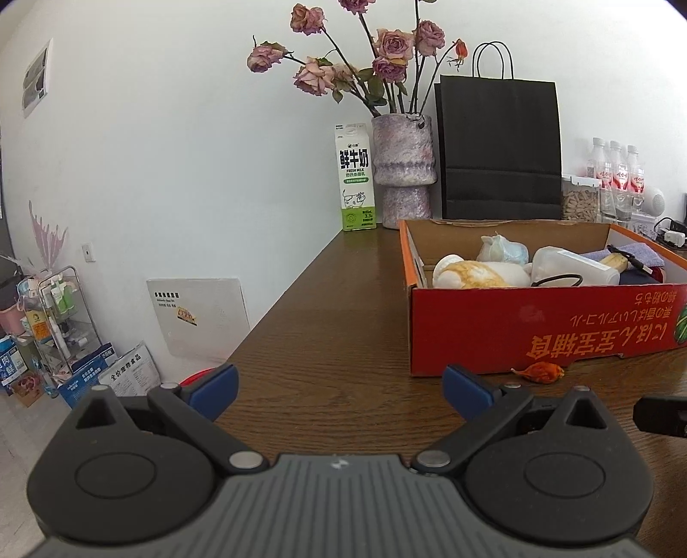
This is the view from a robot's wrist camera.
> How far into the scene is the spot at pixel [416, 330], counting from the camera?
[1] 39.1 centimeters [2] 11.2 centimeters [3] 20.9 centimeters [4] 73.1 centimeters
3
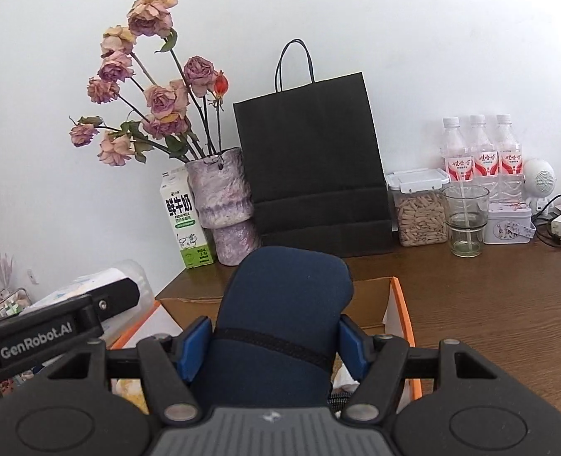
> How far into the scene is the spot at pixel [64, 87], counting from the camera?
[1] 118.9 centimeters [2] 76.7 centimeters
2
